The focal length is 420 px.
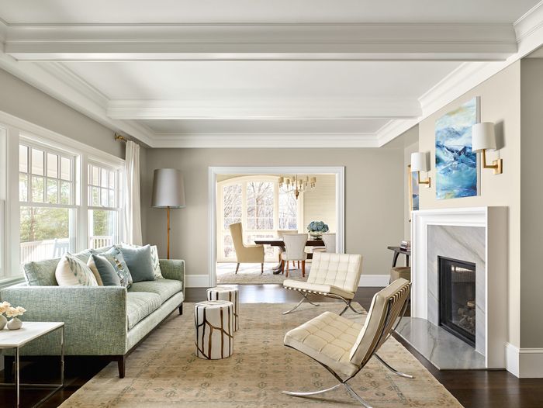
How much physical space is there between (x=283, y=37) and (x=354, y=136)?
405 cm

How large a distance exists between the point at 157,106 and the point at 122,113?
1.39 feet

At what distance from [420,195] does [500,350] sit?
80.7 inches

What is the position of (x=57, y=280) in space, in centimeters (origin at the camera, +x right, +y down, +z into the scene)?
(-163, 58, 323)

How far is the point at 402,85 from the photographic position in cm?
428

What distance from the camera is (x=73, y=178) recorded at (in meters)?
4.63

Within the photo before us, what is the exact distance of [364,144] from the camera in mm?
6844

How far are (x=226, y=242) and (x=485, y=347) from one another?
8.01m

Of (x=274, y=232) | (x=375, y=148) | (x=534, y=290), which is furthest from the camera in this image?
(x=274, y=232)

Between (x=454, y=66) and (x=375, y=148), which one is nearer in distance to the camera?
(x=454, y=66)

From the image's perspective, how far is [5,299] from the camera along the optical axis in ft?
9.87

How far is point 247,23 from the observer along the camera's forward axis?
291cm

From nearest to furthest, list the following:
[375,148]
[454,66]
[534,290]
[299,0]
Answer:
[299,0], [534,290], [454,66], [375,148]

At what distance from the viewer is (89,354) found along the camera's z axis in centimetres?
303

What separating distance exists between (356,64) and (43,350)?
3338mm

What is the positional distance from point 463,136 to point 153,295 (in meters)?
3.21

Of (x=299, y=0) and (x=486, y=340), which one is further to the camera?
(x=486, y=340)

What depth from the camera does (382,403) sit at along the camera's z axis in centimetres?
262

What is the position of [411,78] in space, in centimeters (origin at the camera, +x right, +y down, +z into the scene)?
(135, -121, 407)

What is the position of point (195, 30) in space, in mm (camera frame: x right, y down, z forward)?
(-532, -1207, 2945)

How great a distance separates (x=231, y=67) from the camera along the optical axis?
3771 millimetres

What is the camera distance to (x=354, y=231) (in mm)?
7008

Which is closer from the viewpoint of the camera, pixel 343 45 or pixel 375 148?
pixel 343 45
